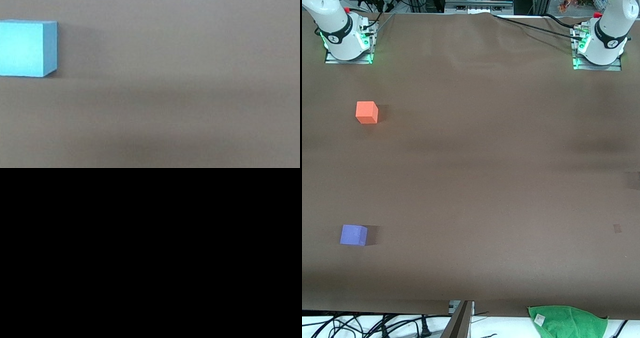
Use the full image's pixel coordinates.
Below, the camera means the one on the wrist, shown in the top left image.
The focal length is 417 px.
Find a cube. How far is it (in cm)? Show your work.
Pixel: (22, 48)
Endpoints: (24, 20), (24, 76)
Apparent size = 76 - 20 = 56 px
Real size ≈ 6.4 cm
Distance = focal length × real size / apparent size = 417 × 6.4 / 56 = 47.7 cm
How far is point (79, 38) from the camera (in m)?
0.524
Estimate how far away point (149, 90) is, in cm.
53.6
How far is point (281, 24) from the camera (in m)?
0.516
